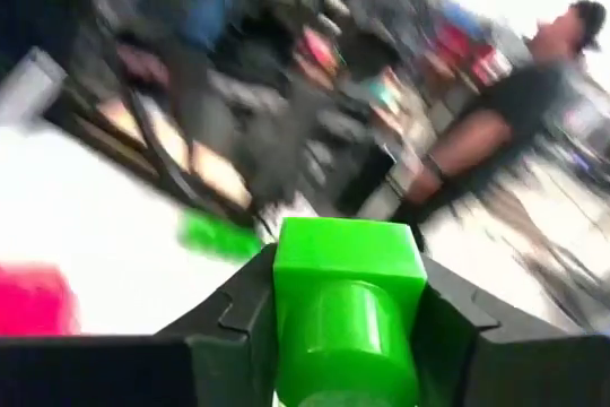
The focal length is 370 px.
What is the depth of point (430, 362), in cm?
7.4
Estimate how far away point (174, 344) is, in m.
0.04
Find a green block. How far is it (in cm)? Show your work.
Position in the image: (350, 277)
Opposite edges: (277, 312), (416, 312)
Apparent size = 416 - 277 = 139 px
Physical size ≈ 3.0 cm
Depth = focal length * physical size / apparent size = 370 * 3.0 / 139 = 8.0 cm
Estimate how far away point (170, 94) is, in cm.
23.5
